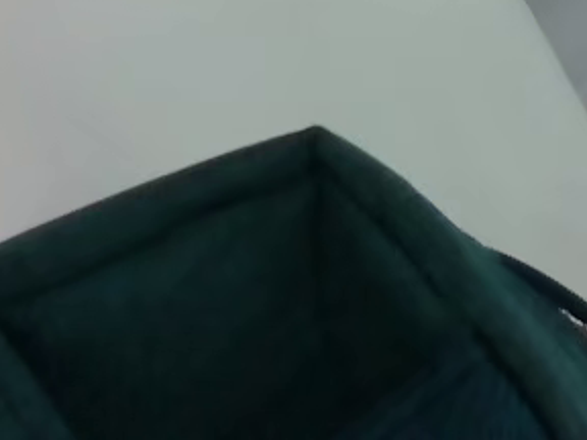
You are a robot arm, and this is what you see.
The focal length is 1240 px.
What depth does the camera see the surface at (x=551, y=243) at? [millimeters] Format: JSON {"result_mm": 723}
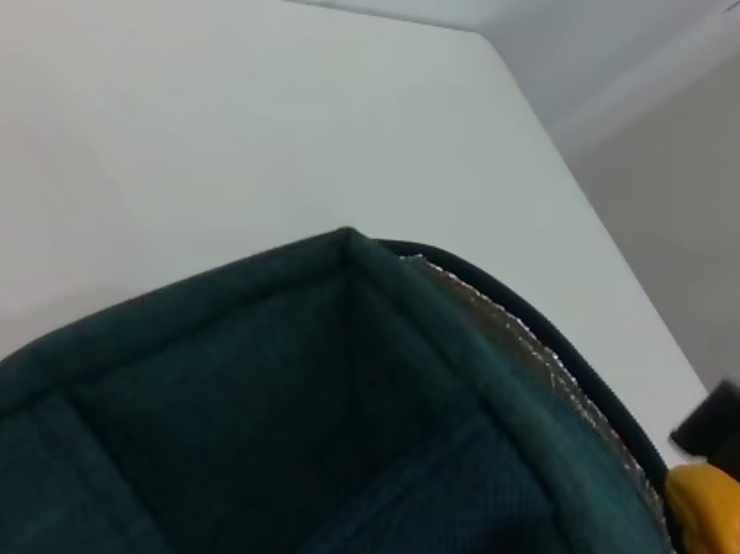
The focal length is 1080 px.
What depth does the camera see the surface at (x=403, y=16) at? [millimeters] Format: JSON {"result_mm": 762}
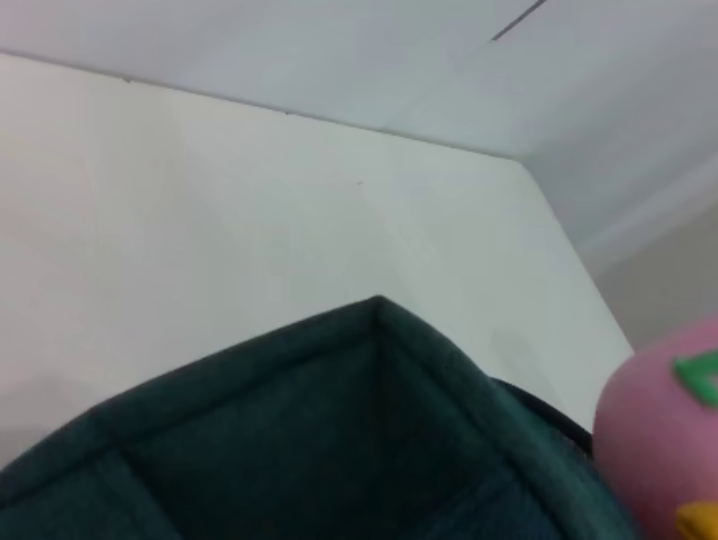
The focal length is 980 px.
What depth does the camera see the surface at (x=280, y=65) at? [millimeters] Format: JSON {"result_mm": 541}
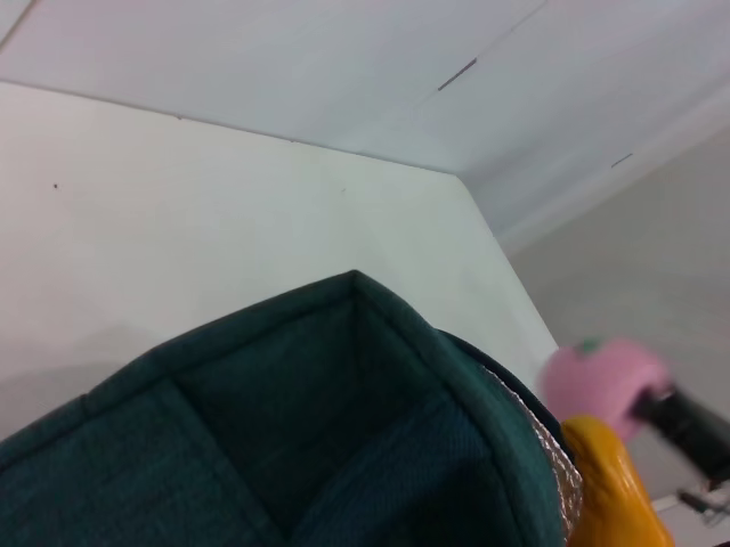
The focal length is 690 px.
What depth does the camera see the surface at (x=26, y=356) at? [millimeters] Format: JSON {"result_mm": 301}
